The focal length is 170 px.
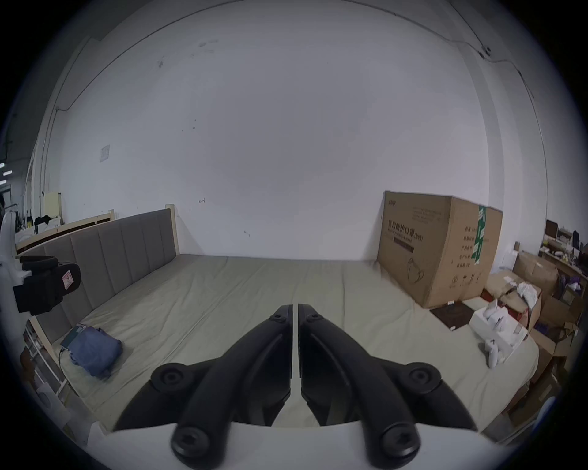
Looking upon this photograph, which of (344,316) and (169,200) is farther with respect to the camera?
(169,200)

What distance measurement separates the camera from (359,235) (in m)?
1.133

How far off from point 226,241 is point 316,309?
80.1 centimetres

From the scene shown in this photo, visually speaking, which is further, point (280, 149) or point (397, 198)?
point (280, 149)

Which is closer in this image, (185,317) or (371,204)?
(185,317)

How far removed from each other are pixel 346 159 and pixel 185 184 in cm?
111.5

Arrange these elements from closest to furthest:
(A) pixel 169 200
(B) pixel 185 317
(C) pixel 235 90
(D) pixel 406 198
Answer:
1. (B) pixel 185 317
2. (D) pixel 406 198
3. (C) pixel 235 90
4. (A) pixel 169 200

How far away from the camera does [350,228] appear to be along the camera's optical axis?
112.3 centimetres

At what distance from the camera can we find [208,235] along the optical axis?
3.774 ft

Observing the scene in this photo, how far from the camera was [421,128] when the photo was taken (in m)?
0.890

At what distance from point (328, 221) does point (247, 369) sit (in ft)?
3.613

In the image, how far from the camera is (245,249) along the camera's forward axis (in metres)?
1.169

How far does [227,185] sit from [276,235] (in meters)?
0.468

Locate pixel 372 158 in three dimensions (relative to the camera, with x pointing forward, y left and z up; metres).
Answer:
(0.996, -0.518, 0.505)

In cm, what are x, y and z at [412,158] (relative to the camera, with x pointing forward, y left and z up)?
(96.3, -83.7, 54.5)

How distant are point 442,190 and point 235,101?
5.359ft

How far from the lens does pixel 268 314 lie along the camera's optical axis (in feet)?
1.983

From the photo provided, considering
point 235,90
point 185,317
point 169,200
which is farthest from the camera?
point 169,200

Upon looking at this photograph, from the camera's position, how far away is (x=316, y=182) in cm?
105.4

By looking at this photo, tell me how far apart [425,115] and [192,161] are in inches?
69.52

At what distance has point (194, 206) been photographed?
3.613ft

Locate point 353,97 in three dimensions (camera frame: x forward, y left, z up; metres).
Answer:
(0.880, -0.402, 0.926)

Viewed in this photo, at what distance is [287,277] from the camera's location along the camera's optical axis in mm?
903
